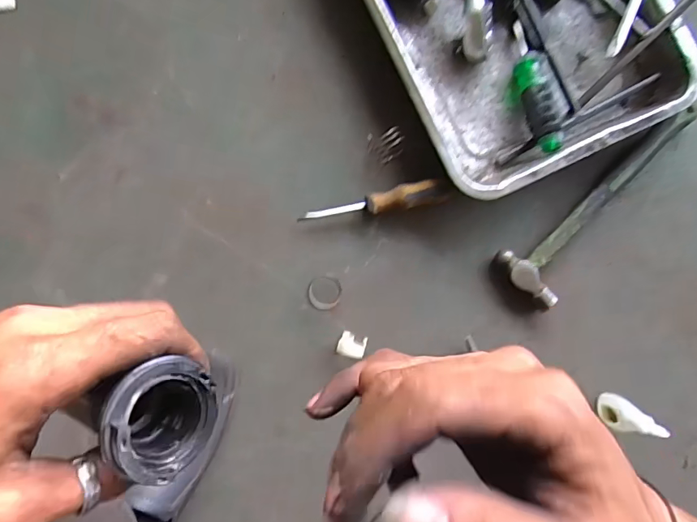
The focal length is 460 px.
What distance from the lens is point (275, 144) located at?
478mm

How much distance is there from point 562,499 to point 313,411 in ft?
0.321

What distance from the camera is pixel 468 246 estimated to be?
488 millimetres

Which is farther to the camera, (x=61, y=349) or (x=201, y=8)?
(x=201, y=8)

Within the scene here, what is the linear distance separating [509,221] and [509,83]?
15.1cm

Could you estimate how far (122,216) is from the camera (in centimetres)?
46.2

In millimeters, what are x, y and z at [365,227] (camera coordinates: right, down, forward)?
(18, -35, 481)

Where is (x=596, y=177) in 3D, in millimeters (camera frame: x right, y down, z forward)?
(268, -90, 493)

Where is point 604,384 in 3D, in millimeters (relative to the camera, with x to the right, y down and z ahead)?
(283, 137, 505)

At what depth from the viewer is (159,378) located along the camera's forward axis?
0.169 meters

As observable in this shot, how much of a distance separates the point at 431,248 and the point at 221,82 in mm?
278

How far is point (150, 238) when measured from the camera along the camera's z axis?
465 mm

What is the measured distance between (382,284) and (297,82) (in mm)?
230

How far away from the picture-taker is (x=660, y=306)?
516 mm

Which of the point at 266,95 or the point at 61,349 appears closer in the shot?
the point at 61,349

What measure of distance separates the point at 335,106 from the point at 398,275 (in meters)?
0.190

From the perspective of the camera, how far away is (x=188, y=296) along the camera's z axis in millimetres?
469

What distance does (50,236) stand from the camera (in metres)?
0.459

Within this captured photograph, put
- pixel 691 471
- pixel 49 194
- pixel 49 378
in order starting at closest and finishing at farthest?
1. pixel 49 378
2. pixel 49 194
3. pixel 691 471

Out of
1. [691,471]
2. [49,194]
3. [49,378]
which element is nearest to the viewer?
[49,378]

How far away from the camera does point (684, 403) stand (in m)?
0.513

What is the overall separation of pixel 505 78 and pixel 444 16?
94mm
